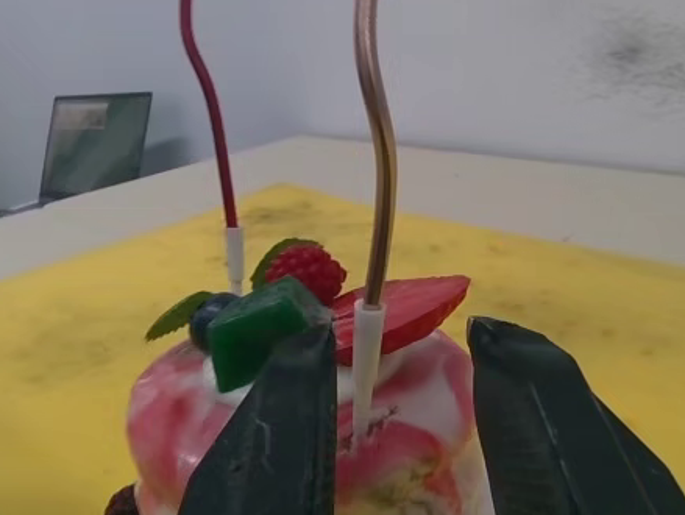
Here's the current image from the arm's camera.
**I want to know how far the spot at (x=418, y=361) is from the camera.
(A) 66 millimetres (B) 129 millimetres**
(B)

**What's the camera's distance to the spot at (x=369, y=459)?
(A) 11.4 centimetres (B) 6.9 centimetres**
(A)

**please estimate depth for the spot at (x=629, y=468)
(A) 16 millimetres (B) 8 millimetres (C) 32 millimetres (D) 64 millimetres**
(D)

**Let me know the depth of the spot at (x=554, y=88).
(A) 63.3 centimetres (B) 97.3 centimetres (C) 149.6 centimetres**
(A)

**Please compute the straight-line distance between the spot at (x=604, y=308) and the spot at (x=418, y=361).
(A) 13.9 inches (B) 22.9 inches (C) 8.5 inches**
(C)

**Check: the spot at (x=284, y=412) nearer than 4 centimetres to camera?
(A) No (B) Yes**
(A)

